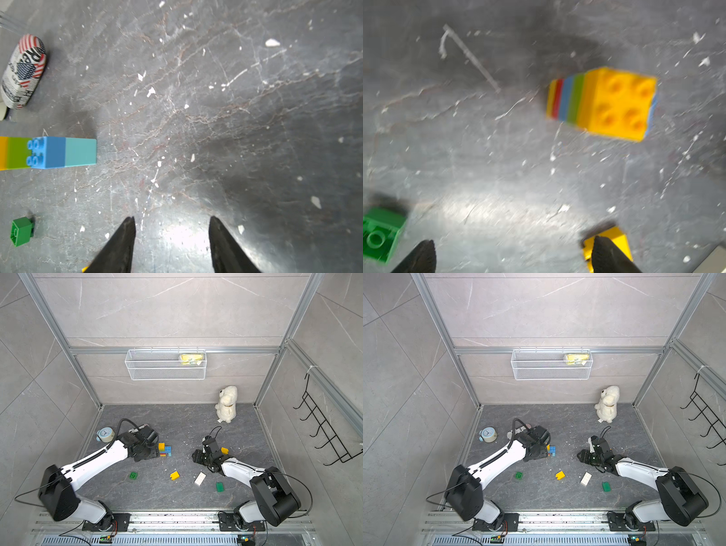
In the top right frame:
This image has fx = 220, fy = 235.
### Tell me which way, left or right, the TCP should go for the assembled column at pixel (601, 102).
right

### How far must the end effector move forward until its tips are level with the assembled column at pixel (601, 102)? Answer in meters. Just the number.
0.044

